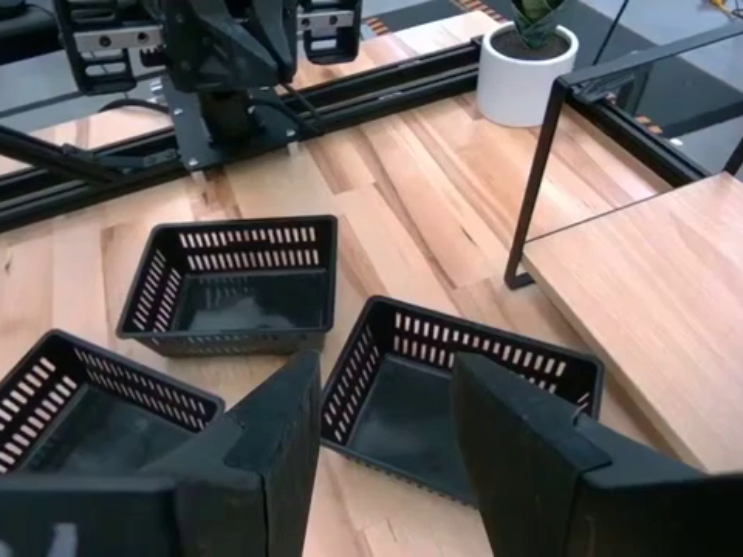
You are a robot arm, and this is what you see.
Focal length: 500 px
Query: Is the shelf board at (689, 294) less than 50 cm away from the gripper tips or not?
[A] Yes
[B] No
Result: A
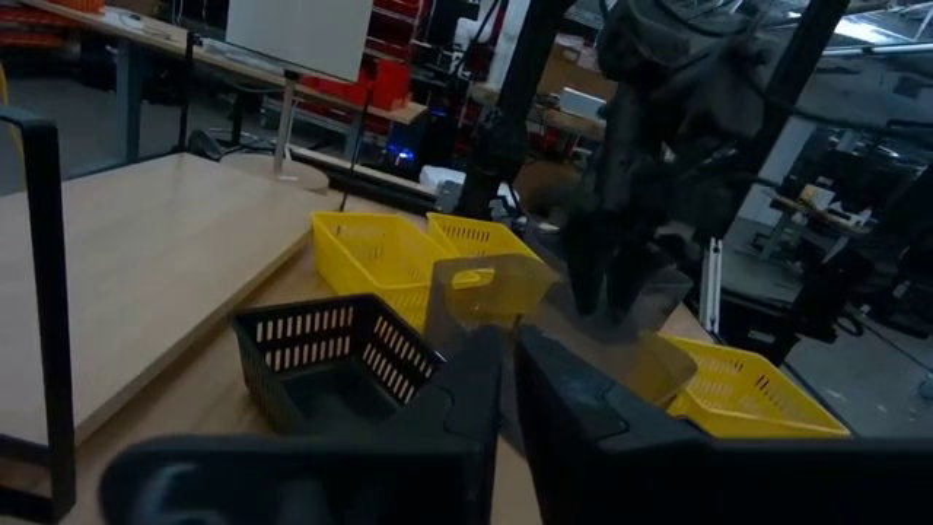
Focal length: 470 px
Query: Is the black basket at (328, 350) less than 20 cm away from the gripper tips or not?
[A] Yes
[B] No
Result: B
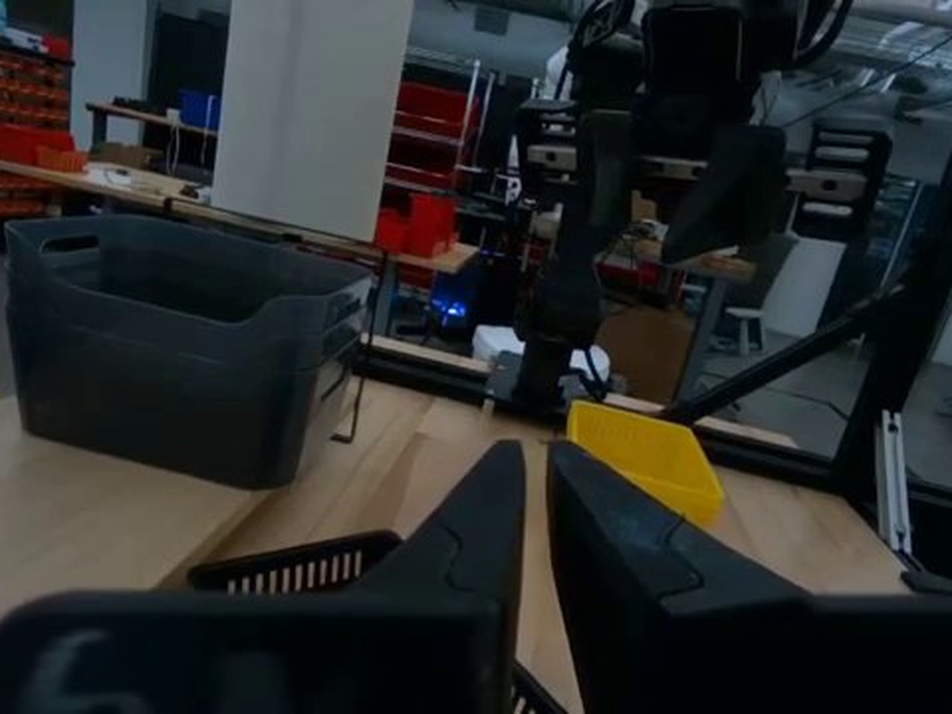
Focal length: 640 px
Query: Is the dark grey basket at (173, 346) less than 50 cm away from the gripper tips or not?
[A] No
[B] Yes
Result: B
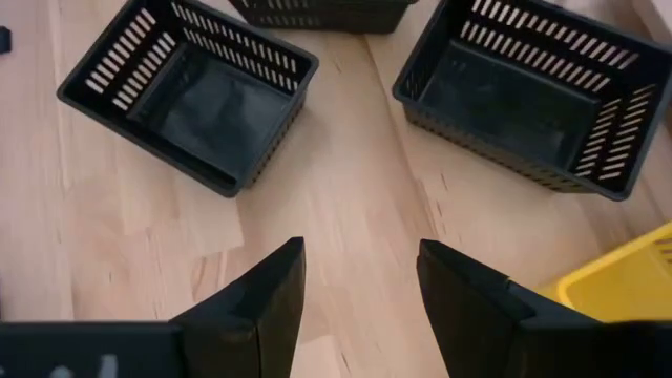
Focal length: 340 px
Query: Is the black baskets at (189, 90) less than 10 cm away from the gripper tips or not?
[A] No
[B] Yes
Result: A
